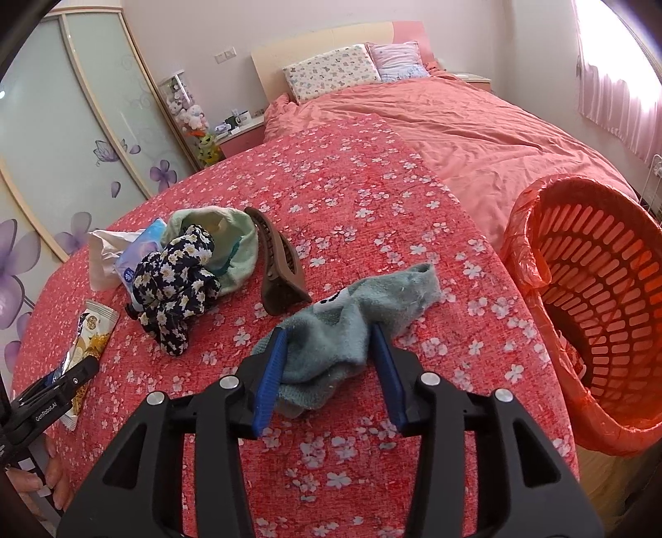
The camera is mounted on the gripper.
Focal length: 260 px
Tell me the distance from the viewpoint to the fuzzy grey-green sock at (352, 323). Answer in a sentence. It's about 111 mm away.
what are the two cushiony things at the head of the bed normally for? resting your head on
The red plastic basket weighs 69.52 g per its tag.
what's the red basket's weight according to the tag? 69.52 g
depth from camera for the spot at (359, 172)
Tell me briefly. Roughly 234 mm.
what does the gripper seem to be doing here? picking up a fuzzy cloth item from the table
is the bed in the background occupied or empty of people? empty of people
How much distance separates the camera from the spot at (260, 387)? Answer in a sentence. I'd say 76 mm.
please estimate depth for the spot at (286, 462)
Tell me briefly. Around 95 mm.
